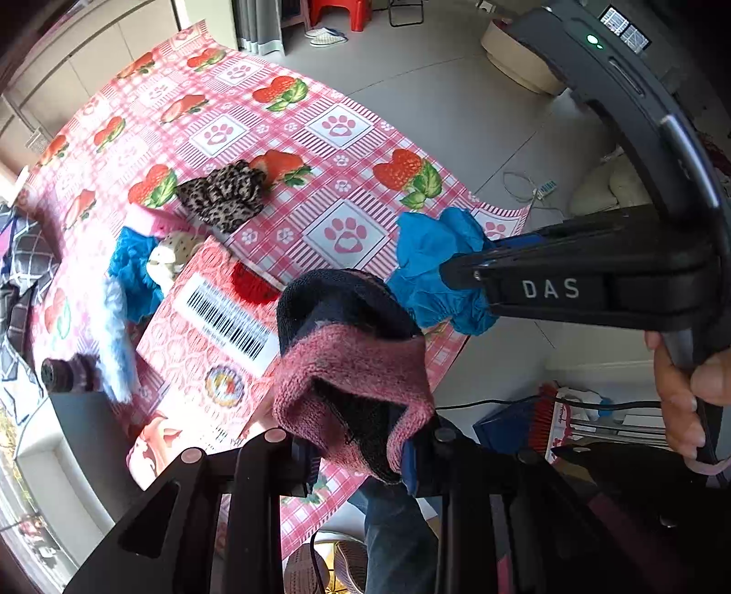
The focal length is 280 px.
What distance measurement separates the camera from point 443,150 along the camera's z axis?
40.30 inches

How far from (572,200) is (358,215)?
1195mm

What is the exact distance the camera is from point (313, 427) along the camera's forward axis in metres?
0.08

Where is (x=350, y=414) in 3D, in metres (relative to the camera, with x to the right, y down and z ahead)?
(-0.003, 0.033, 0.088)

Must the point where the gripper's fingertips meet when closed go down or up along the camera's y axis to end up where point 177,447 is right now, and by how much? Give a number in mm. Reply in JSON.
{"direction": "down", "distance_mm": 81}

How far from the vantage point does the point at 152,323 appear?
4.79 inches

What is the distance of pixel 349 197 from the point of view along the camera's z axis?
1.029ft

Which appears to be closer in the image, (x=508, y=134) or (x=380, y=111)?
(x=380, y=111)

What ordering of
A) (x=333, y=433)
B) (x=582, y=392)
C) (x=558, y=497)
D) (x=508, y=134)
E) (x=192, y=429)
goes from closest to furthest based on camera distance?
1. (x=558, y=497)
2. (x=333, y=433)
3. (x=192, y=429)
4. (x=582, y=392)
5. (x=508, y=134)

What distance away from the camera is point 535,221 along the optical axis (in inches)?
40.09

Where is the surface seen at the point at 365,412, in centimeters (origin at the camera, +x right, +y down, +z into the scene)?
(0.2, 3.3, 8.9)

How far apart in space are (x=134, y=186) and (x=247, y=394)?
382 mm

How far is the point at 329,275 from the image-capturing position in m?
0.10

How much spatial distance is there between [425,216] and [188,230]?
0.27 m

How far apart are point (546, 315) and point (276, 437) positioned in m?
0.09

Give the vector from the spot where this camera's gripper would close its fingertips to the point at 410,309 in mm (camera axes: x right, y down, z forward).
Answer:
(33, -37, 43)

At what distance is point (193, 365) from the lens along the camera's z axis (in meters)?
0.12

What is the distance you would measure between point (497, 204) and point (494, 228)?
88.2 cm

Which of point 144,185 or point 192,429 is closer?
point 192,429

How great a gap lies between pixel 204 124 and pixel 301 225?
253 millimetres

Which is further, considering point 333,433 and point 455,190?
point 455,190

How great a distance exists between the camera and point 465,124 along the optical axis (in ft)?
3.56

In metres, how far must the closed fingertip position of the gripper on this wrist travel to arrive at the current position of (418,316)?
0.06

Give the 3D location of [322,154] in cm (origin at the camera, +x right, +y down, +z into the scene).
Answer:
(-4.6, -20.2, 31.9)

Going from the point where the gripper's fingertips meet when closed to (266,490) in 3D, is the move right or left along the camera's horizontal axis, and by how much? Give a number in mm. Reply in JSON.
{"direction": "left", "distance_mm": 22}

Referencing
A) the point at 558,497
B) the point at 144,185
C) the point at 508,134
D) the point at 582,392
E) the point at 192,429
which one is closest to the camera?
the point at 558,497

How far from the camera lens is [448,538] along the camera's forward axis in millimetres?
44
